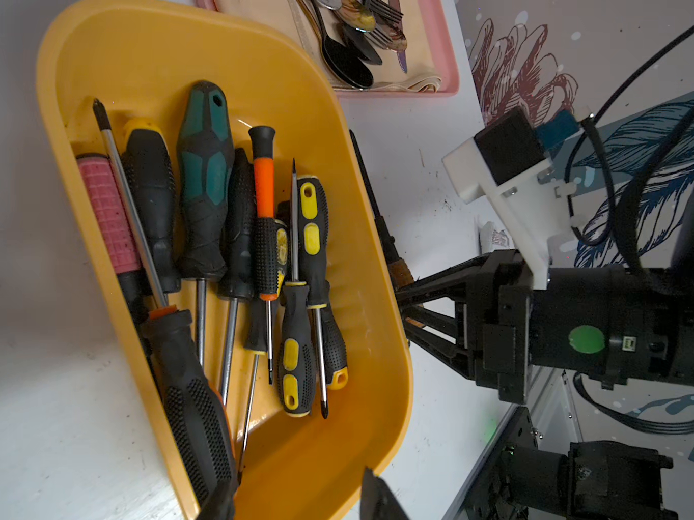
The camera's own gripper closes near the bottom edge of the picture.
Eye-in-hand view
Q1. Report fingertip-to-black-and-orange-handled screwdriver at [193, 408] range. Reply in plain English.
A1. The distance from the fingertips to the black-and-orange-handled screwdriver at [193, 408] is 8.5 cm.

